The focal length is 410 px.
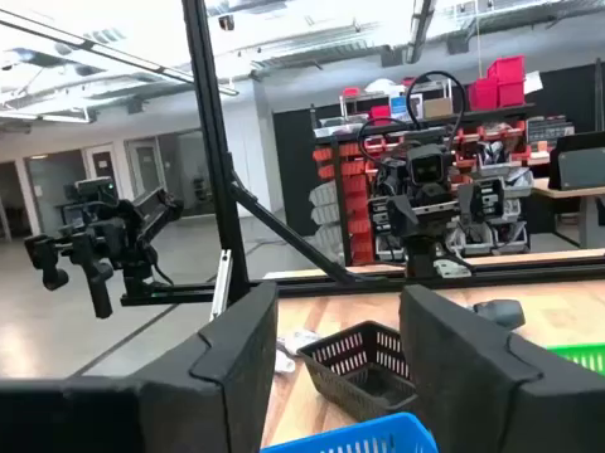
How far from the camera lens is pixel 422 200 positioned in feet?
1.939

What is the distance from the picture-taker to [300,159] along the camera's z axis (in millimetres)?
4127

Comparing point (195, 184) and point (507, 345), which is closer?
point (507, 345)

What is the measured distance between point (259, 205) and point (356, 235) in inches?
68.05

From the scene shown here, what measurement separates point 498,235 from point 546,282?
1.705 meters

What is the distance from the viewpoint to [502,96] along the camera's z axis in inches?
80.70

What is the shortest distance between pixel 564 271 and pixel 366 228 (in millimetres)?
1700

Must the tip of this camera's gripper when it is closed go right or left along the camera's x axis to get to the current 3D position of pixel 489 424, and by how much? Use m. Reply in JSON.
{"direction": "right", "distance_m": 0.020}

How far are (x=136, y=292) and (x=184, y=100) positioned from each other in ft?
14.575

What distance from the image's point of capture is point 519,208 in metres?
2.180

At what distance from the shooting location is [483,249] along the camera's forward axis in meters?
2.202

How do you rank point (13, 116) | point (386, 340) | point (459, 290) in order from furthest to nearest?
point (13, 116) > point (459, 290) > point (386, 340)

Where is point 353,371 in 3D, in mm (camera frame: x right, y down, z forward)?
(59, 170, 476)

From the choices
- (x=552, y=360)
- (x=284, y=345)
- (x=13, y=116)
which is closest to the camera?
(x=552, y=360)

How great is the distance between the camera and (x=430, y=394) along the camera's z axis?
0.274 feet

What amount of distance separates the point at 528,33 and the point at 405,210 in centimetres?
468.8

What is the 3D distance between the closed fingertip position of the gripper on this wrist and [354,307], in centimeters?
58.2

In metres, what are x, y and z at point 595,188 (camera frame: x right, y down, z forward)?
(1.378, -0.181, 1.930)

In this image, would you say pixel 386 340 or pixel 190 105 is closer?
pixel 386 340

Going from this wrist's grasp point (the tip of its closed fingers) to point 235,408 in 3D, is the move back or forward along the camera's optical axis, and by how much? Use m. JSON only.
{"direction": "back", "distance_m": 0.045}

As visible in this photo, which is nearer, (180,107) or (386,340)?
(386,340)

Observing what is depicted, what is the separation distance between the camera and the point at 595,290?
615 millimetres

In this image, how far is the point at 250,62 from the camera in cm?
463.1

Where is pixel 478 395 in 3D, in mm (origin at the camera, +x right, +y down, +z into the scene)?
(29, 28, 67)

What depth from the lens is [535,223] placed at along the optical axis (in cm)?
338.2

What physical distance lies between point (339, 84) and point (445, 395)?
483.9 cm

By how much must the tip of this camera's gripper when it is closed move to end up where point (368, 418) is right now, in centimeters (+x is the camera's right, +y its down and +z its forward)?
(5.1, 15.7, 26.3)
